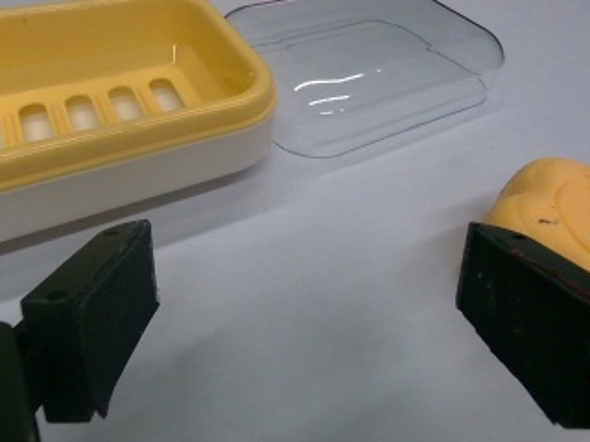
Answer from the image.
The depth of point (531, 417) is 198mm.
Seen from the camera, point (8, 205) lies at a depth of 188mm.
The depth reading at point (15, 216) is 194mm.
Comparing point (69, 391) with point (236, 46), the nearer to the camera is point (69, 391).
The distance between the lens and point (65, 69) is 286mm.
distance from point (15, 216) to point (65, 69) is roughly 148mm
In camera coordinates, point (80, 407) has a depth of 67mm.
